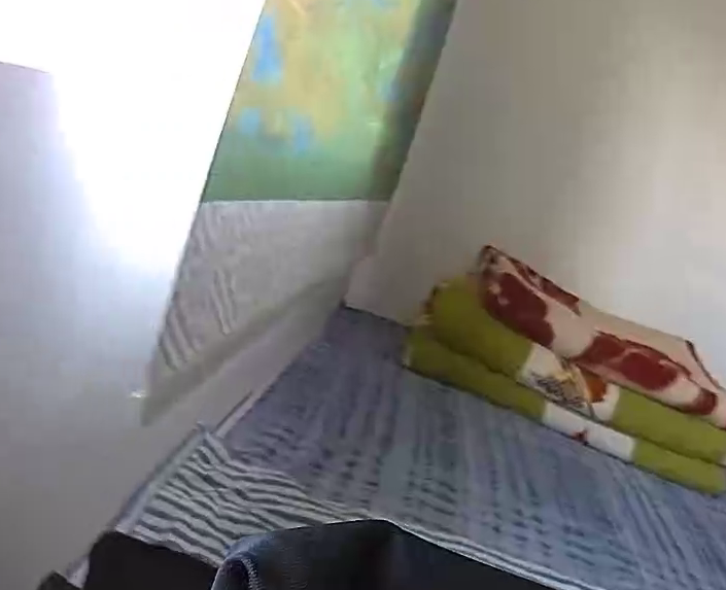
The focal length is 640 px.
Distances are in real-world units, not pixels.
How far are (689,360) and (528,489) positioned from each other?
92.4 cm

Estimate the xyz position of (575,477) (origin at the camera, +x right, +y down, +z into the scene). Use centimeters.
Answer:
(45.7, 36.3, 126.3)

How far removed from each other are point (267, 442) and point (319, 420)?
16.6 centimetres

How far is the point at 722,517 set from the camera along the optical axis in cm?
136.9

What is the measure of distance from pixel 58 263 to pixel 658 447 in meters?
1.545

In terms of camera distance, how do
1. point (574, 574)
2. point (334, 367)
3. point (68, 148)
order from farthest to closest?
point (334, 367) > point (574, 574) > point (68, 148)

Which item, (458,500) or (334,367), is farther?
(334,367)

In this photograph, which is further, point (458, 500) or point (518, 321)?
point (518, 321)

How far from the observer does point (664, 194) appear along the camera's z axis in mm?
1944

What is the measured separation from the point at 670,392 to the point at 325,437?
0.990 metres

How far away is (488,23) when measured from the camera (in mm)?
1957

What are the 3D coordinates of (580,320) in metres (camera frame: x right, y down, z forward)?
(0.559, 0.044, 1.590)

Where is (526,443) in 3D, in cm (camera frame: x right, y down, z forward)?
(37.0, 31.6, 136.9)

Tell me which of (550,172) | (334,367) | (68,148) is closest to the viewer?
(68,148)

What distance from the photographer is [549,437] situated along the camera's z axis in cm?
148.4

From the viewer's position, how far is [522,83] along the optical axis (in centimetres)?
196.9

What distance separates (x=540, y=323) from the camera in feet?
5.188

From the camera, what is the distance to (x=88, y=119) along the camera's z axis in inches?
13.17

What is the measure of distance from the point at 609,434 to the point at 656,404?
0.155 meters

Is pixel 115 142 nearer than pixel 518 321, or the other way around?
pixel 115 142

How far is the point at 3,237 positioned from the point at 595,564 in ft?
3.125

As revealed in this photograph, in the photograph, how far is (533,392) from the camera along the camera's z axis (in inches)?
61.29

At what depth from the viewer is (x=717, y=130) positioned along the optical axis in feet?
6.237
